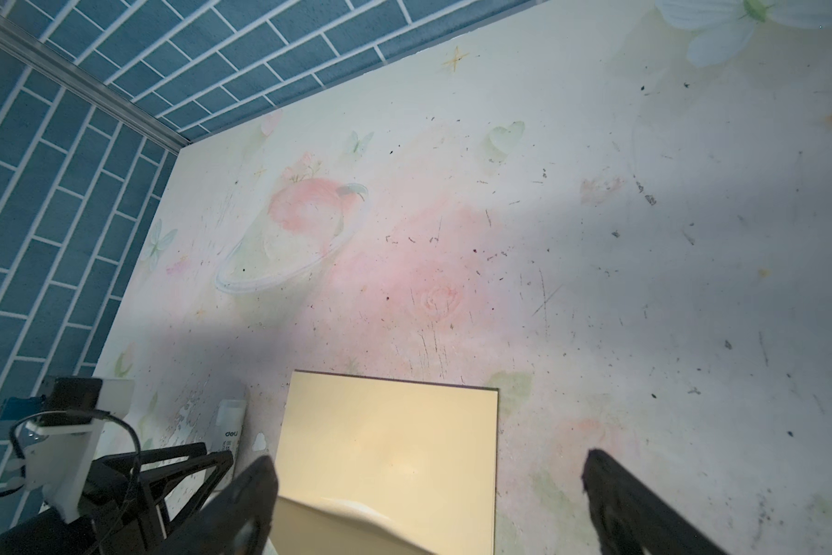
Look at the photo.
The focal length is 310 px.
Operator: After rotating the image 180 degrees, does the envelope at (392, 442) appear to the left of the white glue stick at (229, 426)?
Robot: Yes
Operator: Would the white glue stick at (229, 426) have to move rightward in the picture to reach its centre?
Robot: Yes
